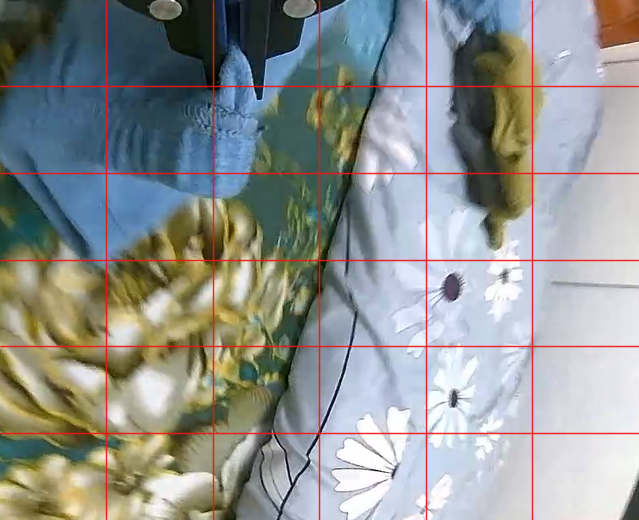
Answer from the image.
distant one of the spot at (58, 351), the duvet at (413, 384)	the duvet at (413, 384)
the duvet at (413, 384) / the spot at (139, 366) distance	0.264m
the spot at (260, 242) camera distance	0.314m
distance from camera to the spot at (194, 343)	0.276m
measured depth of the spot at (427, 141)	0.428m
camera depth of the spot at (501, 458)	1.060m
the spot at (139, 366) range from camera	0.245m
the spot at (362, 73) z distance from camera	0.404m
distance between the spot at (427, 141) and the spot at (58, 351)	0.399m
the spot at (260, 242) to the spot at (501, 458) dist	1.158m
